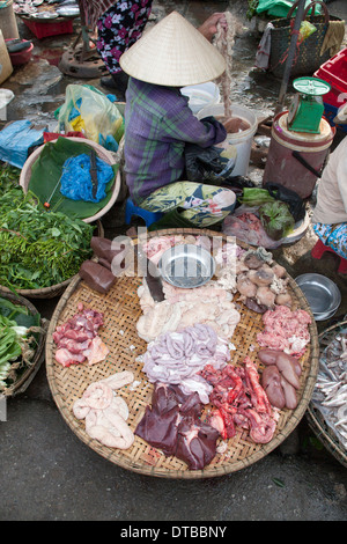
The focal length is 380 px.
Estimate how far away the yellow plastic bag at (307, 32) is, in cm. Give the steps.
Edge pixels: (304, 20), (304, 40)
True span parallel to the image plane: about 30.3 cm
Apparent span = 40 - 20 = 20 px
Distance = focal length * true span / apparent span = 380 * 30.3 / 20 = 575.7 cm
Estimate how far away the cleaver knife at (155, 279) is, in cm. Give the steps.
Edge pixels: (147, 259), (161, 301)
True span parallel to the image plane: about 36.2 cm
Apparent span = sqrt((161 - 147)^2 + (301 - 259)^2) = 44 px
Distance = focal length * true span / apparent span = 380 * 36.2 / 44 = 312.6 cm
